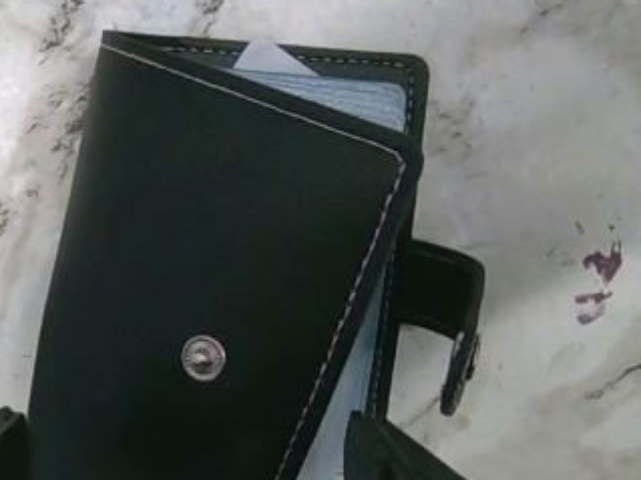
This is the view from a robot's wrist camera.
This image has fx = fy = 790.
**Question:** Of the point at (187, 282) and the point at (358, 27), which has the smaller depth?
**Answer:** Looks like the point at (187, 282).

**Question:** Depth reading at the point at (487, 288)? A rough figure will do.
**Answer:** Close to 0.21m.

**Question:** Between the point at (191, 442) and the point at (493, 466), which is at greater depth?
**Answer:** My answer is the point at (493, 466).

**Question:** Estimate how far the point at (358, 27) lies from the point at (493, 466) in the physical scene. A rough figure will do.
**Answer:** Looks like 0.12m.

**Question:** Tell me the distance between the camera and the point at (109, 472). A rough figure will do.
**Answer:** I'd estimate 0.16m.

**Question:** depth from camera for the point at (597, 476)
A rough figure will do.
**Answer:** It's 0.22m away.

**Question:** how far is it the point at (597, 476) to the point at (109, 472)
A rough figure will do.
**Answer:** Just about 0.14m.

**Question:** Not the pixel distance, the real one: how far is the point at (191, 442) from the point at (187, 282)? A rough figure will do.
**Answer:** Close to 0.03m.

